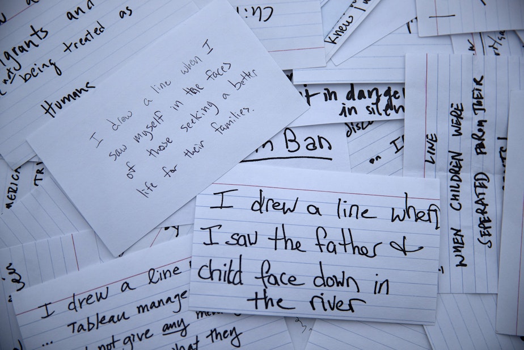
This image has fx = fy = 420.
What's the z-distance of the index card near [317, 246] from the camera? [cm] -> ~21.9 cm
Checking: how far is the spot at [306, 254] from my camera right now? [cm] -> ~21.9 cm
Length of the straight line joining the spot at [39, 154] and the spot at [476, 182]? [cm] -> ~22.7 cm
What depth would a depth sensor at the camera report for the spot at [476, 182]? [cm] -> ~22.4 cm
